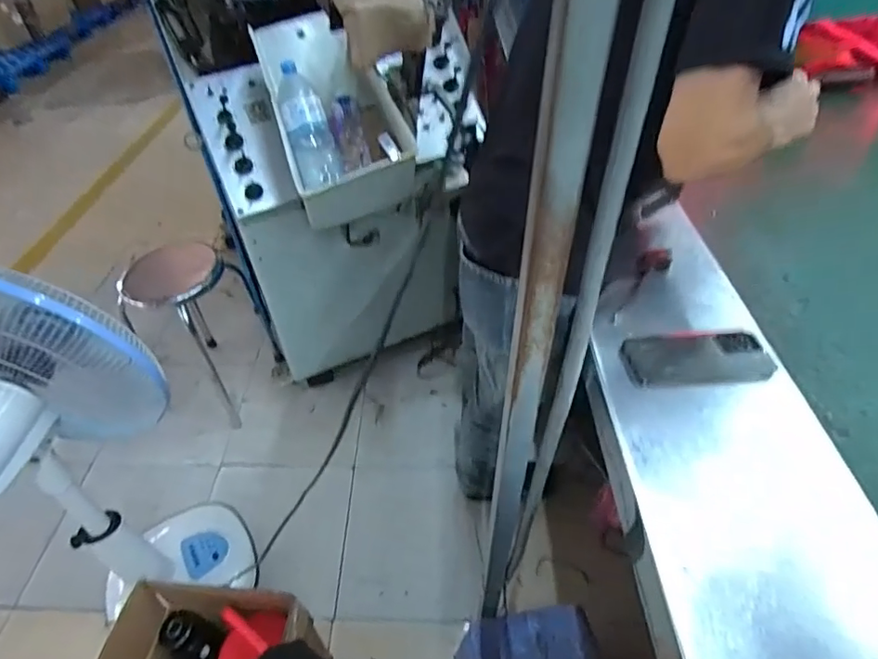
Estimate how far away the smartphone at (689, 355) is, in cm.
68.9
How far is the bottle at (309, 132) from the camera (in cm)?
107.8
